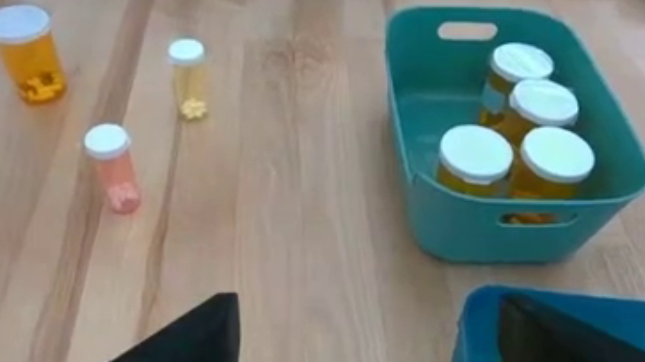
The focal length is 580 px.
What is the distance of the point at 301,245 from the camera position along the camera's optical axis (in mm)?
388

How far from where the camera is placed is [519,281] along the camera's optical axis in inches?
14.87

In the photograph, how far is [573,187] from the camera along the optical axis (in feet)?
1.181

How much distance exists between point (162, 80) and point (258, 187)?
0.152 metres

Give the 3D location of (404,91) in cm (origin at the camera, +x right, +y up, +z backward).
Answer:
(6.9, 7.6, -49.7)

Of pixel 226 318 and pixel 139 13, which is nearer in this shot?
pixel 226 318

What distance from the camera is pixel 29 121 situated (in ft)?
1.492

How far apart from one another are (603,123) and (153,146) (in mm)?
323

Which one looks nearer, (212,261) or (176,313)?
(176,313)

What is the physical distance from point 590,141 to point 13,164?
1.360 ft

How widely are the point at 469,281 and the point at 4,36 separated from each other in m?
0.378

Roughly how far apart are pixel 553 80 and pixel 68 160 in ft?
1.225

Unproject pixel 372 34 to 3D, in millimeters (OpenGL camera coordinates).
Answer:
(48, 142, -568)

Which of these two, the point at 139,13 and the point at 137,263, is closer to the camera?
the point at 137,263

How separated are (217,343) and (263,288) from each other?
282 mm

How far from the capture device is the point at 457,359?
297 millimetres

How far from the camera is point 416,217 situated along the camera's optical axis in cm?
36.6

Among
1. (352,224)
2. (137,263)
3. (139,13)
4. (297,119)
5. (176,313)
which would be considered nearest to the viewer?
(176,313)

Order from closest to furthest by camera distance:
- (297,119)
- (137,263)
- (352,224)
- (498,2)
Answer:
(137,263) → (352,224) → (297,119) → (498,2)

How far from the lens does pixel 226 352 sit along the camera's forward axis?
91 millimetres

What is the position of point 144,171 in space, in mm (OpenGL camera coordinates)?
(-132, 7, -425)

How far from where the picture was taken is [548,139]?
1.221 feet

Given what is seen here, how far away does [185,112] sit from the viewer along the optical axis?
1.519 feet
